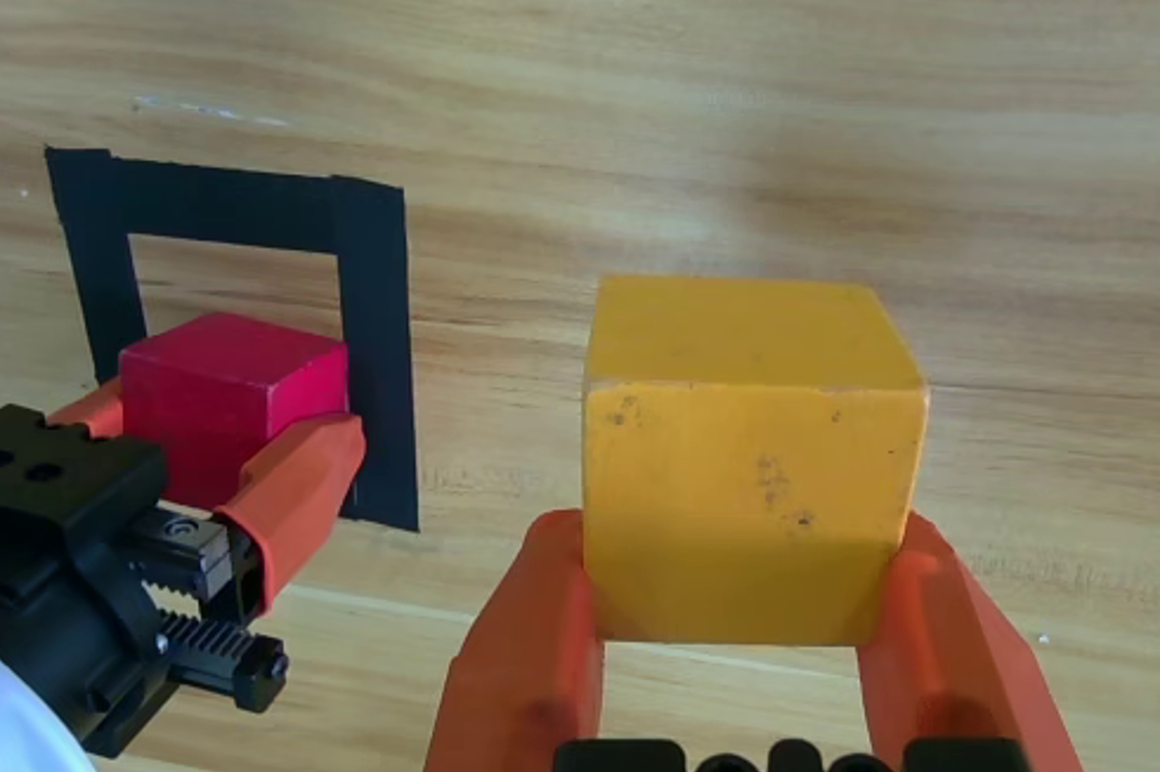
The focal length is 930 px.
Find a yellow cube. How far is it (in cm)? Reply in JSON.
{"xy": [754, 409], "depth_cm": 11.6}
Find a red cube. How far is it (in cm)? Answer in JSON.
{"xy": [213, 386], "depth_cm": 22.5}
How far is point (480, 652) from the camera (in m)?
0.110
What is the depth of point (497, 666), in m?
0.107
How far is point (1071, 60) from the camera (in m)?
0.200
